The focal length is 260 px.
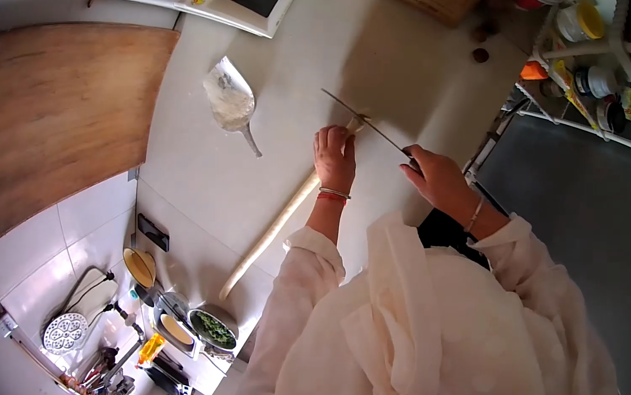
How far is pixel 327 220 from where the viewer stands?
46.0cm

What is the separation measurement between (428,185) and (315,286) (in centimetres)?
22.8

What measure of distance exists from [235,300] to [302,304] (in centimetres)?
58.3

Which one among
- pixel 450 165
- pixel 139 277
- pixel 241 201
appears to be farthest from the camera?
pixel 139 277

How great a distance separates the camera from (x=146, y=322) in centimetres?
123.6

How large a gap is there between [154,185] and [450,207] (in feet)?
2.673

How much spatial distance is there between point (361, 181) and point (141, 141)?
2.139 feet

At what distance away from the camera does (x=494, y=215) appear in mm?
317

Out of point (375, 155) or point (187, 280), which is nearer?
point (375, 155)

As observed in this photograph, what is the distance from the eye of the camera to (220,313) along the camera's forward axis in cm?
88.7

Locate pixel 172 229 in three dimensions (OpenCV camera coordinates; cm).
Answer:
(-47.7, 10.7, 76.9)

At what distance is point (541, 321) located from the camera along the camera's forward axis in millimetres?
148

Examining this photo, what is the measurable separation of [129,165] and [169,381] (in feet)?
5.867

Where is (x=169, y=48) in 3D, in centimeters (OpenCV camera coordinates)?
(-39.7, -39.3, 52.8)

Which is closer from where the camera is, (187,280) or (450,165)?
(450,165)

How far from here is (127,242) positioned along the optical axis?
0.830 meters

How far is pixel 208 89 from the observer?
1.749 feet

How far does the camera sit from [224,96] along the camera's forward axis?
53.9 centimetres

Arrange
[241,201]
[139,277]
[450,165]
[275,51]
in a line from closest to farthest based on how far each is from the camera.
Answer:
[450,165] < [275,51] < [241,201] < [139,277]

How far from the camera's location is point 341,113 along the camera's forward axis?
480mm

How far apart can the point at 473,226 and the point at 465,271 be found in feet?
0.410

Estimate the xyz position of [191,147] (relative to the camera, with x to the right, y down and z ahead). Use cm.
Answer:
(-32.6, -12.8, 61.9)
